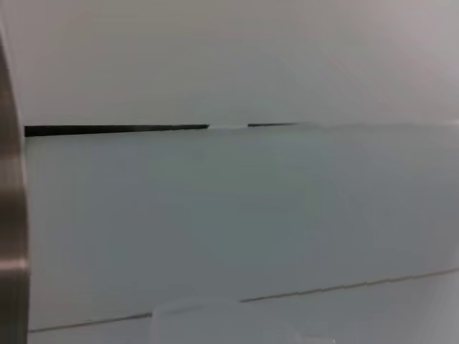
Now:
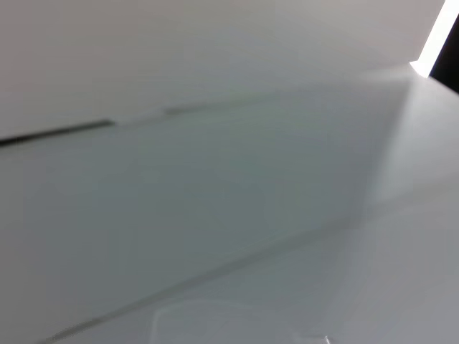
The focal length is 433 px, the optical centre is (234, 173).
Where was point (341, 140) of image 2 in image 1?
[447, 197]
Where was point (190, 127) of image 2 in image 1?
[291, 155]
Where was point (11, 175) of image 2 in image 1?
[124, 166]
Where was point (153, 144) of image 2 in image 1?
[253, 163]
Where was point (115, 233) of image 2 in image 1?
[205, 237]
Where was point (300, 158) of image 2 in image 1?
[400, 205]
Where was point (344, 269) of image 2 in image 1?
[434, 328]
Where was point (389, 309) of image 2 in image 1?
out of view
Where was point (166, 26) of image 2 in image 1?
[289, 55]
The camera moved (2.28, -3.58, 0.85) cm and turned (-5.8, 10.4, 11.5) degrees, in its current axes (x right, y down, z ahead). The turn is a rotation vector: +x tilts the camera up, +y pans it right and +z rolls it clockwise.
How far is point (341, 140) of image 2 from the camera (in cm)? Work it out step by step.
In image 1: (447, 197)
Lens distortion: small
Without the rotation = (447, 197) rotated by (5.8, -10.4, -11.5) degrees = (354, 120)
Disparity in y = 120 - 140 = -20 px
Pixels from centre = 120 - 173 = -53 px
Depth = (focal length × move down - pixels from centre × move ahead) / disparity = (433 × (-3.58) - (-53) × 0.85) / (-20) = (-1550.14 - (-45.05)) / (-20) = -1505.09 / (-20) = 75.3 cm
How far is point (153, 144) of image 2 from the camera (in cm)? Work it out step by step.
In image 1: (253, 163)
Lens distortion: small
Without the rotation = (253, 163) rotated by (5.8, -10.4, -11.5) degrees = (167, 123)
Disparity in y = 123 - 144 = -21 px
Pixels from centre = 123 - 173 = -50 px
Depth = (focal length × move down - pixels from centre × move ahead) / disparity = (433 × (-3.58) - (-50) × 0.85) / (-21) = (-1550.14 - (-42.5)) / (-21) = -1507.64 / (-21) = 71.8 cm
